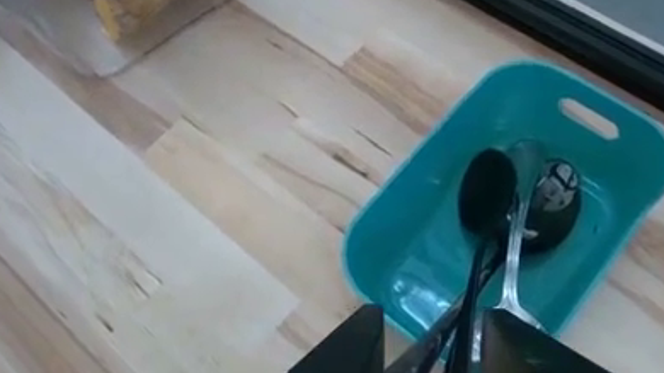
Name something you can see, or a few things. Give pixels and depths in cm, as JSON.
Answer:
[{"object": "small teal bin", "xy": [620, 157], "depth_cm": 27.8}, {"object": "black spoon", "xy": [480, 218], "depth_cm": 28.8}]

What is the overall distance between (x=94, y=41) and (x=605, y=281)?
37.3 cm

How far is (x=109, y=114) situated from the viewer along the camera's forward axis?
388 mm

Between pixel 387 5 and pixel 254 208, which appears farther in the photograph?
pixel 387 5

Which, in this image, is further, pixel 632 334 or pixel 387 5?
pixel 387 5

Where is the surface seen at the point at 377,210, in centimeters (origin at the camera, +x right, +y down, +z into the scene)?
(2.2, 1.1, 26.1)

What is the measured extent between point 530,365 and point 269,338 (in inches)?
9.36

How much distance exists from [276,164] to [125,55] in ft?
0.48

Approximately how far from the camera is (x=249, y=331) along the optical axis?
30.0 cm

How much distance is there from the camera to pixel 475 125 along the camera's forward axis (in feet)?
0.96

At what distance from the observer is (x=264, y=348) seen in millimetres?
294

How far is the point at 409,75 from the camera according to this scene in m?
0.36

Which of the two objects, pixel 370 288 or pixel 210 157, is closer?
pixel 370 288

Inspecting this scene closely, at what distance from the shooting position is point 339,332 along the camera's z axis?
0.09 meters

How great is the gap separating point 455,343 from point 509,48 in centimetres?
22.2

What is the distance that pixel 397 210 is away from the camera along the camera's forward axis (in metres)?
0.27

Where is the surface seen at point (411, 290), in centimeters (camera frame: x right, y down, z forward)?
(4.2, 5.5, 28.9)

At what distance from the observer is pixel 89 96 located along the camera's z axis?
398 mm
